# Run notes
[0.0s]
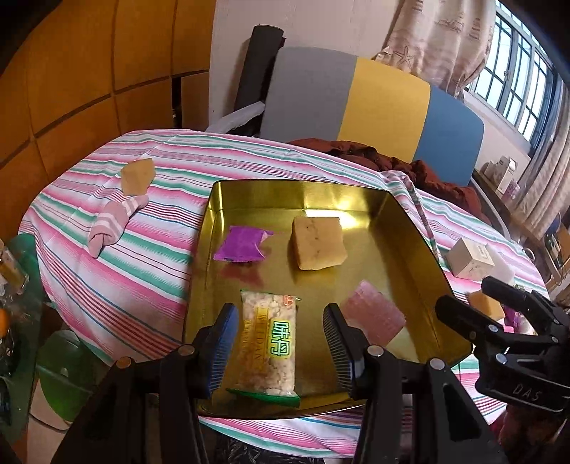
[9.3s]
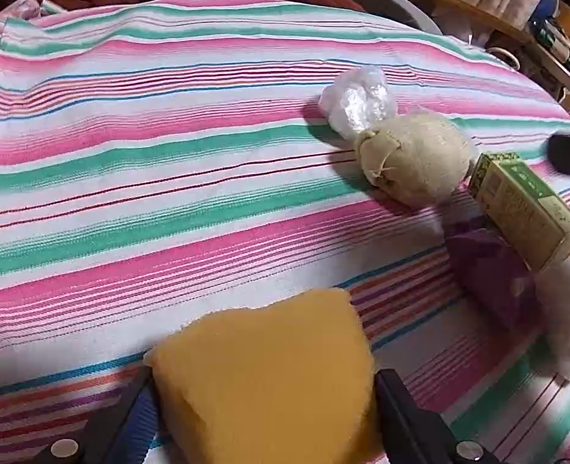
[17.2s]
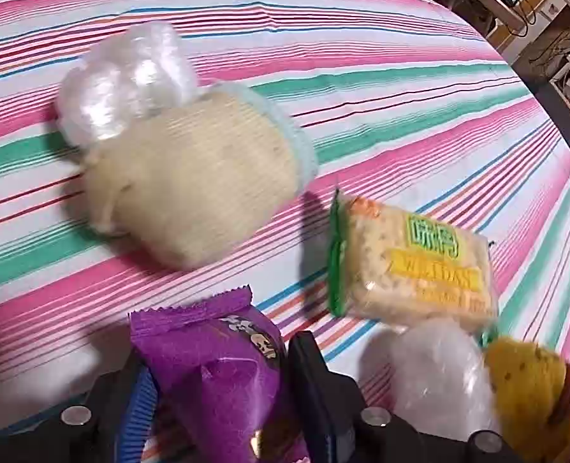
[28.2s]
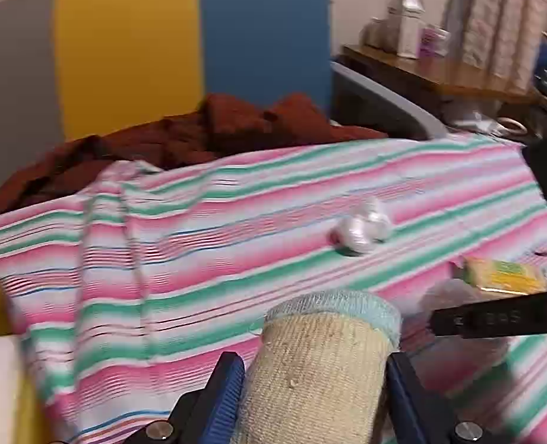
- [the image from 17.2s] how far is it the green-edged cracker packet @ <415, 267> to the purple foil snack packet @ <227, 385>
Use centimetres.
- It comes to 10.2 cm.
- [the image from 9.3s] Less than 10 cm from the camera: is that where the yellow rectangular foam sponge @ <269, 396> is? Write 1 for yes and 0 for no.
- 1
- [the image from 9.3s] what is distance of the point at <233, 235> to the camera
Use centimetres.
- The point at <233, 235> sits about 15.9 cm away.
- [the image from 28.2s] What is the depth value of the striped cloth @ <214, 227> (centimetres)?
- Roughly 36.6 cm.
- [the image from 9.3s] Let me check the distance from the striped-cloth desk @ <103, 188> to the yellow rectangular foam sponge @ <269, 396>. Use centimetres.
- Looks like 11.9 cm.
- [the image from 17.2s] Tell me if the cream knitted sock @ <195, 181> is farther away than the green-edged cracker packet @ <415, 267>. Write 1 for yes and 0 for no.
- 0
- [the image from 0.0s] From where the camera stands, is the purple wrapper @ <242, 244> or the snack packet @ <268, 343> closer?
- Pretty sure it's the snack packet.
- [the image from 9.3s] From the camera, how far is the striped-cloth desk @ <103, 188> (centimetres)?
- The striped-cloth desk @ <103, 188> sits about 15.3 cm away.
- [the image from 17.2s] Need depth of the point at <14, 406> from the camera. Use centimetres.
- The depth is 8.9 cm.
